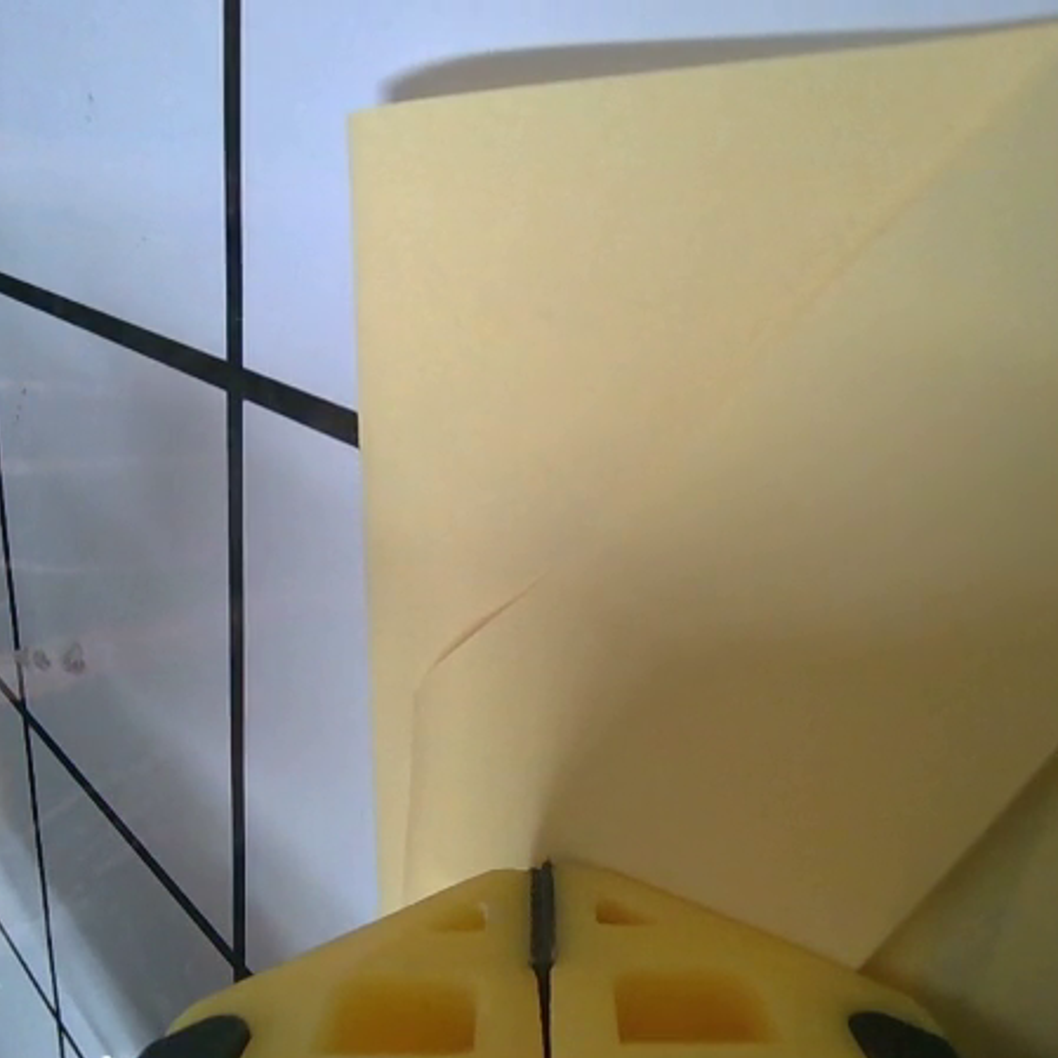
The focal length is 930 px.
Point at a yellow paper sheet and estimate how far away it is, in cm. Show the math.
Location: (823, 401)
Opposite edges: (816, 60), (844, 957)
Size in pixels = sqrt((844 - 816)^2 + (957 - 60)^2) = 897 px
Physical size ≈ 6.4 cm
Distance = focal length * physical size / size in pixels = 930 * 6.4 / 897 = 6.6 cm
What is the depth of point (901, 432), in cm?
6.2
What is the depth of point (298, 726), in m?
0.128
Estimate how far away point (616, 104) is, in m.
0.072
